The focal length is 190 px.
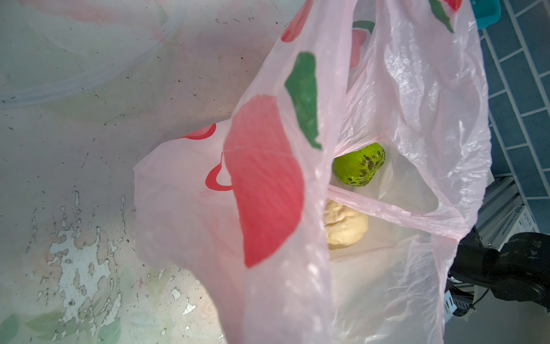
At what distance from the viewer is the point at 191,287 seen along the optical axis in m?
0.251

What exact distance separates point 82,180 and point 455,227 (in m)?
0.383

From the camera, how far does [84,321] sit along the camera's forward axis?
21.5cm

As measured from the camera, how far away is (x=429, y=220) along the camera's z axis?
6.23 inches

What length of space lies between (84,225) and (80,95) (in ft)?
0.483

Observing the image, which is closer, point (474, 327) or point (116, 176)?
point (116, 176)

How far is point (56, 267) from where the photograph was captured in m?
0.213

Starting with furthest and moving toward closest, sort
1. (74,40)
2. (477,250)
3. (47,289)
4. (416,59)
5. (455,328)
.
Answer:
(455,328) > (477,250) > (74,40) > (47,289) > (416,59)

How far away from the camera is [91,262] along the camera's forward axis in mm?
223

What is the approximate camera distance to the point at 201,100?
0.278m

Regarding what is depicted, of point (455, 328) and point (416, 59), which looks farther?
point (455, 328)

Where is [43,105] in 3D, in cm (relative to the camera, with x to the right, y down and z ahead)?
(-25.9, -9.0, 22.3)

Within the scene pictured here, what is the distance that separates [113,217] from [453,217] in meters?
0.347

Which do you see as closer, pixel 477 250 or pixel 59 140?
pixel 59 140

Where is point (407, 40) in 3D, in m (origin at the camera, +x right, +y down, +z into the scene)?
(0.089, -0.087, 0.123)

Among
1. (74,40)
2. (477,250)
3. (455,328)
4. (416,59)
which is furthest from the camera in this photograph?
(455,328)

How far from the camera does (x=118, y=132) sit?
0.243 metres

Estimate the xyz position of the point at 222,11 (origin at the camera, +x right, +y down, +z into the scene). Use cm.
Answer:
(-7.2, -25.7, 30.2)

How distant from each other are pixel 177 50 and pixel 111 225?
23.6 cm

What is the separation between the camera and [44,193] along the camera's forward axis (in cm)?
21.6

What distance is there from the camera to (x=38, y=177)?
21.5 centimetres

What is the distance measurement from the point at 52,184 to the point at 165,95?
6.29 inches

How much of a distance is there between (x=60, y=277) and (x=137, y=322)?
0.095 m
